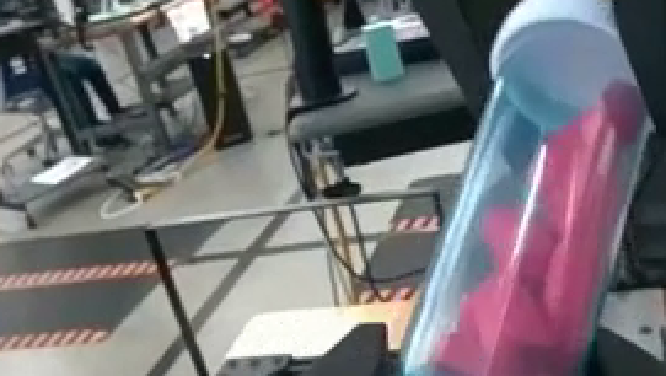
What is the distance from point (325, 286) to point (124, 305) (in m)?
0.795

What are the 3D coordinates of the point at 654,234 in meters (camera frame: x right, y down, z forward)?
(0.183, 0.026, 0.435)

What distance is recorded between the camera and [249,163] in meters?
4.216

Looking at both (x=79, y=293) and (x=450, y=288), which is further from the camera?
(x=79, y=293)

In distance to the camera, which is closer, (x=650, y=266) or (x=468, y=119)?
(x=650, y=266)

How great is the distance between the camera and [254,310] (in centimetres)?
271.7

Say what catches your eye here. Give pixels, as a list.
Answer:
- clear medicine bottle (524, 239)

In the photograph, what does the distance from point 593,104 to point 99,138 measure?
4.655m

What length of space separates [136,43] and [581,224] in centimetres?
467.3

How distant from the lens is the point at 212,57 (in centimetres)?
461.0

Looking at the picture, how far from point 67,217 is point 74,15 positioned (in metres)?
1.091

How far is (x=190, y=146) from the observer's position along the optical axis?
4.578m

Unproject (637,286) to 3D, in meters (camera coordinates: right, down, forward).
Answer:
(0.187, 0.060, 0.471)

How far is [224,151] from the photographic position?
177.79 inches

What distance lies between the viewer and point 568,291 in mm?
90

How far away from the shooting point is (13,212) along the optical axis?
4.406m

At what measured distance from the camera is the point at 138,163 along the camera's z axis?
4452 mm

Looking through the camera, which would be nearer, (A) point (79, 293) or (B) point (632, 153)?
(B) point (632, 153)
